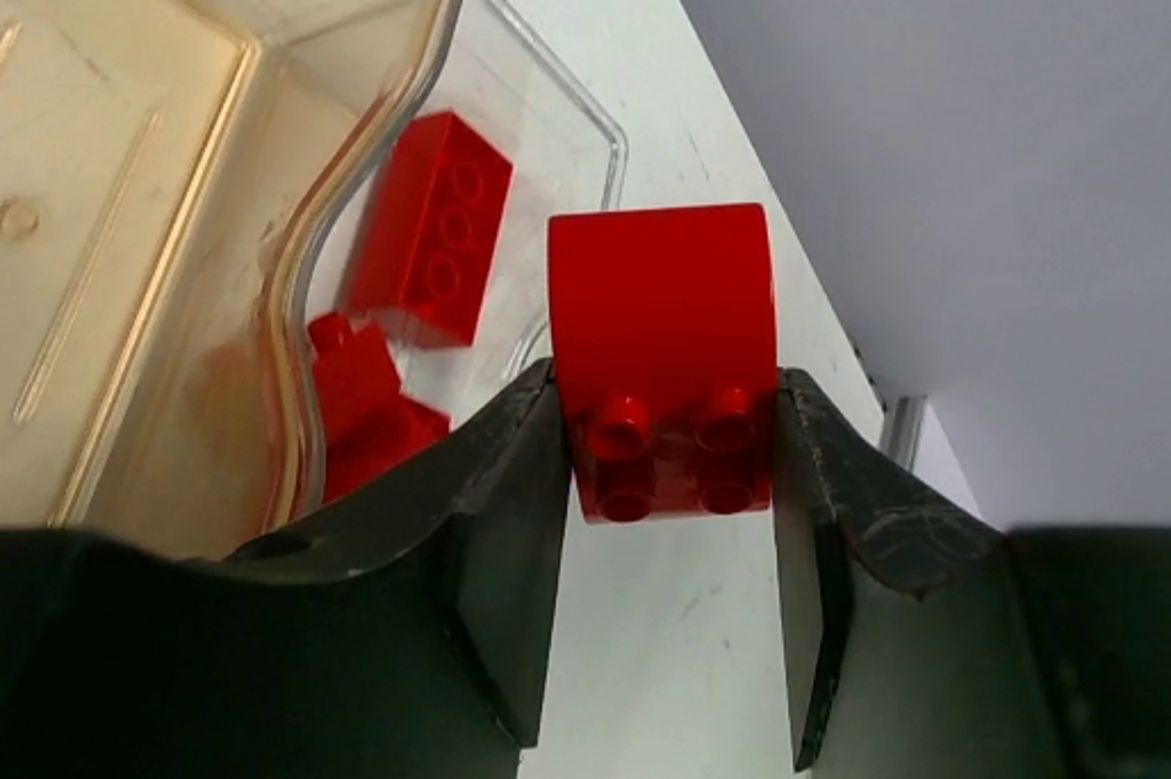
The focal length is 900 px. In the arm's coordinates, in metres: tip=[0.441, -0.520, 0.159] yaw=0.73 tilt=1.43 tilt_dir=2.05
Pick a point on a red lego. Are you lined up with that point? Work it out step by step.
Red lego: at (664, 331)
Spot straight below the gripper: (209, 462)
Error right in the picture: about -0.017 m (measured parallel to the ground, though from here the point appears right of the landing spot)
Error up in the picture: about 0.002 m
Picture right, in the arm's axes = (cos(yaw), sin(yaw)) = (cos(0.73), sin(0.73)) = (0.745, 0.667)
Picture up, in the arm's axes = (-sin(yaw), cos(yaw)) = (-0.667, 0.745)
Move = error right * picture right + error up * picture up = -0.017 * (0.745, 0.667) + 0.002 * (-0.667, 0.745) = (-0.014, -0.010) m
New position = tip + move = (0.441, -0.520) + (-0.014, -0.010) = (0.427, -0.530) m
Length of the move = sqrt((-0.014)^2 + (-0.010)^2) = 0.017 m
Lined up (within 0.02 m)? 0.017 < 0.02, so yes
